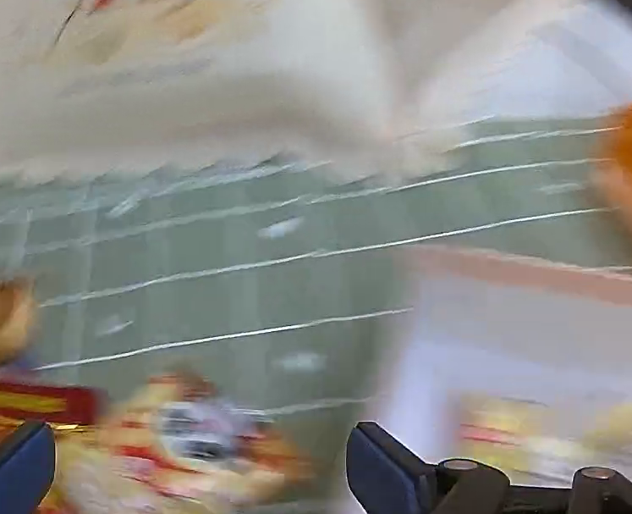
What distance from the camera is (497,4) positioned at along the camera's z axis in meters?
0.551

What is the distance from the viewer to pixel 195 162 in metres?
0.439

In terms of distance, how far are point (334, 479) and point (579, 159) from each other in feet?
0.945

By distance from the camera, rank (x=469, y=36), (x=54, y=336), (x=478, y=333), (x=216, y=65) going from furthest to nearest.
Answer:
(x=469, y=36) > (x=216, y=65) > (x=54, y=336) > (x=478, y=333)

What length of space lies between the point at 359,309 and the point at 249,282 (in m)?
0.065

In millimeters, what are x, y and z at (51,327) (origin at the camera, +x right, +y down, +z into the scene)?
(-152, 40, 340)

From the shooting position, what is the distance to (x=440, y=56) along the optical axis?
0.461 metres

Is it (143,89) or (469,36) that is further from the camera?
(469,36)

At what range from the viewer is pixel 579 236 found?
1.193 ft

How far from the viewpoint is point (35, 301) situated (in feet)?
1.164

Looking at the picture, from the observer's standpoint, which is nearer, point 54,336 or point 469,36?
point 54,336

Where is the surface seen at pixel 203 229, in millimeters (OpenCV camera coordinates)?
(-70, -17, 390)

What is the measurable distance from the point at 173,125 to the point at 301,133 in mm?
92

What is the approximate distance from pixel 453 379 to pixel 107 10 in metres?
0.350

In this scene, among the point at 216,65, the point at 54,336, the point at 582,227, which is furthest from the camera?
the point at 216,65

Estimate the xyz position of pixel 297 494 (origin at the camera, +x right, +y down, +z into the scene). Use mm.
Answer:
(-6, 102, 261)

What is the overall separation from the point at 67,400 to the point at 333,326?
0.141 meters

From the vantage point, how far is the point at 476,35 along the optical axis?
499 mm

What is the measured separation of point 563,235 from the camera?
365mm

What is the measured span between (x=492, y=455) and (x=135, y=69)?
348 mm

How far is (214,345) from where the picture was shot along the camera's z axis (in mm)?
322

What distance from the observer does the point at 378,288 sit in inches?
13.59

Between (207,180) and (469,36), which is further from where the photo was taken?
(469,36)
